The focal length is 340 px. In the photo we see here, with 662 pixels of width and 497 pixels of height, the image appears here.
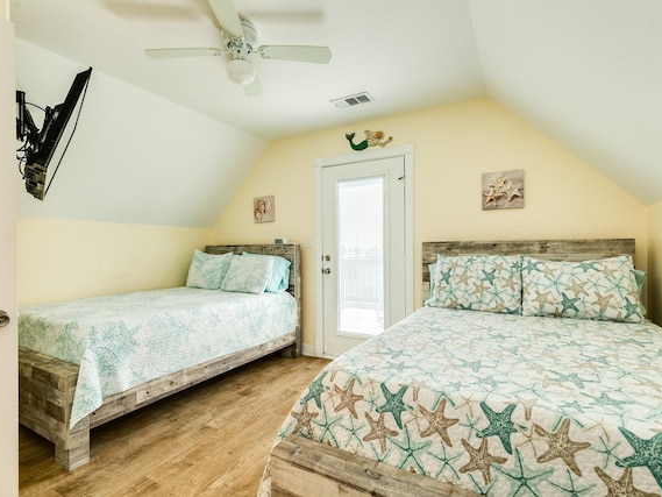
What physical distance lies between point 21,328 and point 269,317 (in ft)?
5.45

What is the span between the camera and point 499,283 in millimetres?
2256

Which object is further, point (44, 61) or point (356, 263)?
point (356, 263)

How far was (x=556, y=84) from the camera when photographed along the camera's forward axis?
1782 millimetres

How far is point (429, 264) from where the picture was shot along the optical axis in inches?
112

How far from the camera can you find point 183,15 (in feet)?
5.81

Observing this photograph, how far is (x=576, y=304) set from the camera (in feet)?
6.48

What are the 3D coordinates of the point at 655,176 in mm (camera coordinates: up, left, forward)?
(390, -1757, 1819)

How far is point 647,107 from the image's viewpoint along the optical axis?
4.54ft

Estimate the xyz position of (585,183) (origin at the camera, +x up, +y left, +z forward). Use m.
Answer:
(0.46, -1.81, 2.40)

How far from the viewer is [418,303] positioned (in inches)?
117

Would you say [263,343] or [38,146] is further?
[263,343]

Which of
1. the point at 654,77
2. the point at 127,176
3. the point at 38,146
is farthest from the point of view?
the point at 127,176

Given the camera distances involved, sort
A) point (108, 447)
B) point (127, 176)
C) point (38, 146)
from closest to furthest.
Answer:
point (108, 447)
point (38, 146)
point (127, 176)

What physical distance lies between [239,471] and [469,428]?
50.6 inches

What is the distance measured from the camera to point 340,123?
3.29 meters

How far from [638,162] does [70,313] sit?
3.45m

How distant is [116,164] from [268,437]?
2448 millimetres

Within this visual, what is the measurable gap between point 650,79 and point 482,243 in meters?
1.53

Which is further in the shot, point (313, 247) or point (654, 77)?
point (313, 247)

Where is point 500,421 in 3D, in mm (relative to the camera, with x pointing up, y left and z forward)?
(-482, -473, 943)

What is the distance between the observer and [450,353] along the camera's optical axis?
141 centimetres

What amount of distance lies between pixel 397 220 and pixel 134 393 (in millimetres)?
2319
